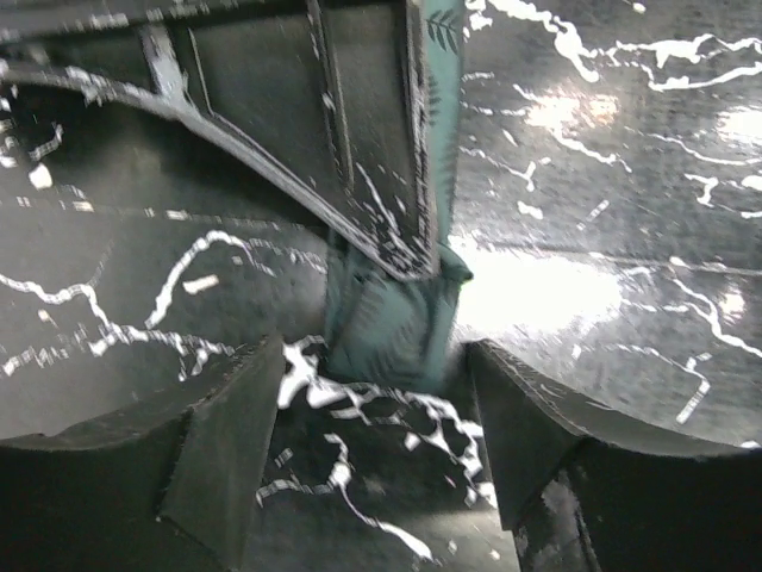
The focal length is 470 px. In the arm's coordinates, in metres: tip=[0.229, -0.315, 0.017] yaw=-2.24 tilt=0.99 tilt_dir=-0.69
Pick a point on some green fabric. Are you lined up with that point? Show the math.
Green fabric: pixel (387, 327)
Spot straight below the gripper: (376, 350)
Error right in the picture ~ 0.003 m
Error up in the picture ~ 0.007 m
Picture right, in the arm's axes = (cos(yaw), sin(yaw)) = (cos(-2.24), sin(-2.24)) = (-0.620, -0.784)
Picture up, in the arm's axes = (-sin(yaw), cos(yaw)) = (0.784, -0.620)
Move = error right * picture right + error up * picture up = 0.003 * (-0.620, -0.784) + 0.007 * (0.784, -0.620) = (0.004, -0.007) m
Goal = tip + move = (0.229, -0.315) + (0.004, -0.007) = (0.233, -0.322) m
Length of the move = sqrt(0.004**2 + (-0.007)**2) = 0.008 m
Lined up (within 0.02 m)? 0.008 < 0.02, so yes
